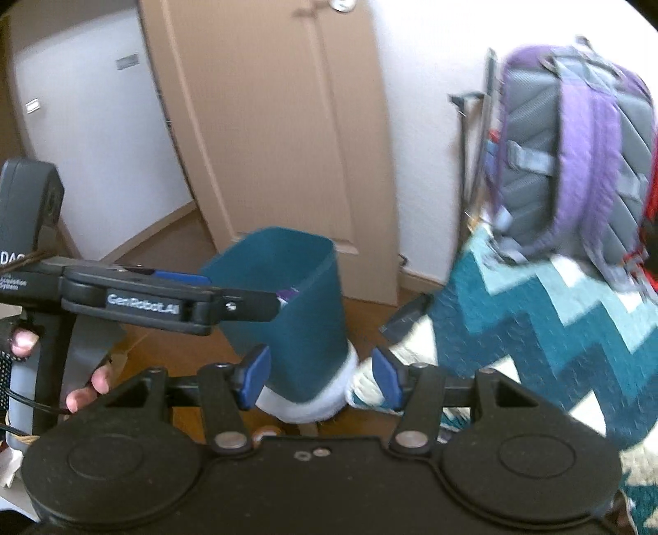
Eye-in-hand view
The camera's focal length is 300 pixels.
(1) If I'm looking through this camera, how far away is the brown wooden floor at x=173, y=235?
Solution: 80.6 inches
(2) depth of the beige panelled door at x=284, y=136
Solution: 32.7 inches
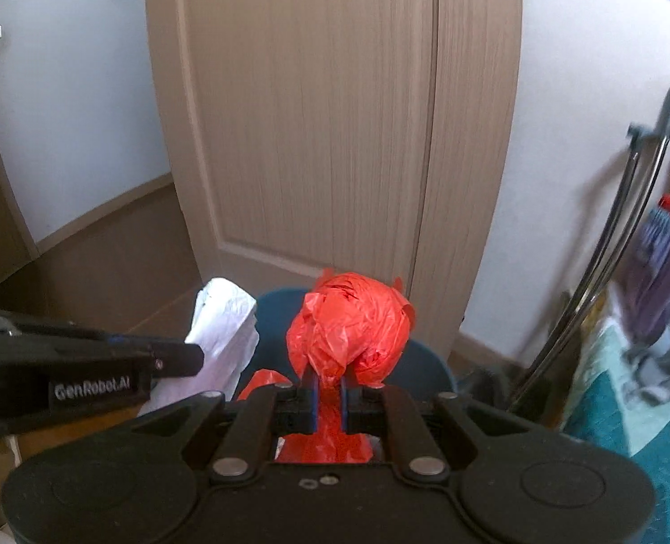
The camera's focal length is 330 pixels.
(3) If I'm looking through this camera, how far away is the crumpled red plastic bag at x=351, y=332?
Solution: 5.3 inches
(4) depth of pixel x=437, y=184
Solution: 20.9 inches
